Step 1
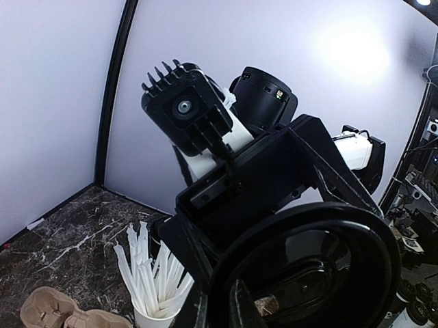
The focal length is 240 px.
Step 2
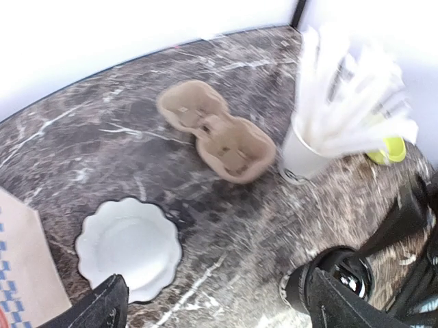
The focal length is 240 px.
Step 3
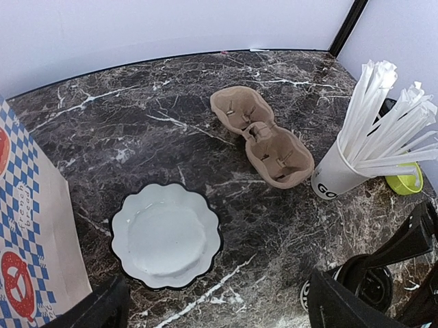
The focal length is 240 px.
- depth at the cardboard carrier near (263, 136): 37.4 cm.
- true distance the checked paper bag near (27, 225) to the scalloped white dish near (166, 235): 18.0 cm.
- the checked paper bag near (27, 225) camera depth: 16.8 cm.
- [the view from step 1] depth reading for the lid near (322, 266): 9.6 cm.
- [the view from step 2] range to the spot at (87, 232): 27.0 cm.
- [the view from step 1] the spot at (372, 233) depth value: 8.1 cm.
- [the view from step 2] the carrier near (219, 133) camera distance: 36.1 cm.
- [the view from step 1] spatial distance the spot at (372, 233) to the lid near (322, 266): 2.9 cm.
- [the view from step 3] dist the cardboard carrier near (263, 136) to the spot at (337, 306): 32.6 cm.
